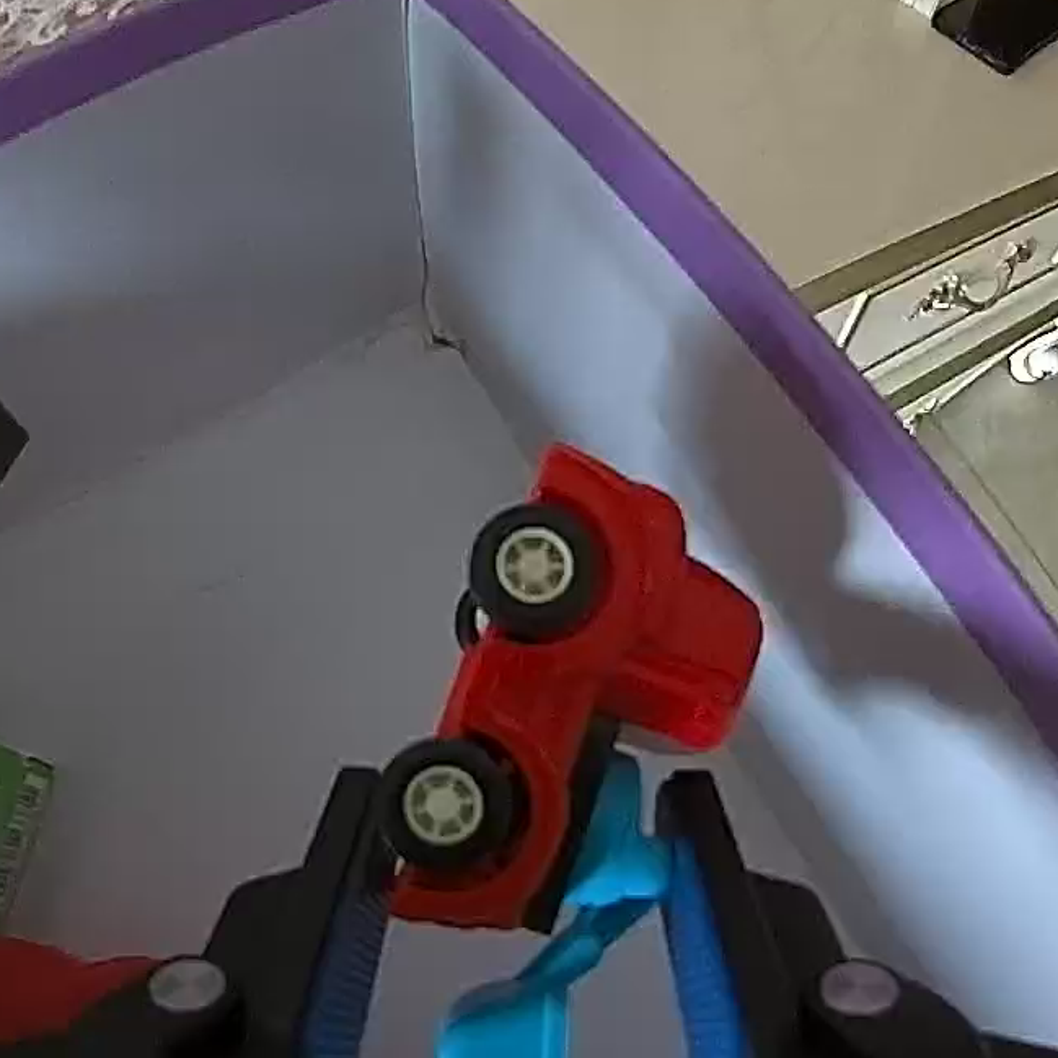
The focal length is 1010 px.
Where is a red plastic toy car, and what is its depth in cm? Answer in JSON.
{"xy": [589, 625], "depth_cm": 10.1}
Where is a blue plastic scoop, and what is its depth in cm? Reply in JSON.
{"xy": [507, 1029], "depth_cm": 10.7}
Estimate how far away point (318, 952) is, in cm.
8.4
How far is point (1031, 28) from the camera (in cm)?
65.8
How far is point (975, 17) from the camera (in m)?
0.657
